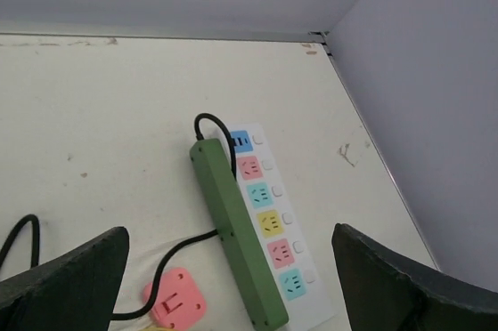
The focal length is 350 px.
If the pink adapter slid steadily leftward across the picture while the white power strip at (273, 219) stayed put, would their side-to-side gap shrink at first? No
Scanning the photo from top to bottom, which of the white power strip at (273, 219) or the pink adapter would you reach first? The white power strip
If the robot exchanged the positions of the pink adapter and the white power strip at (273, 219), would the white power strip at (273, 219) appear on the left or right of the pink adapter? Left
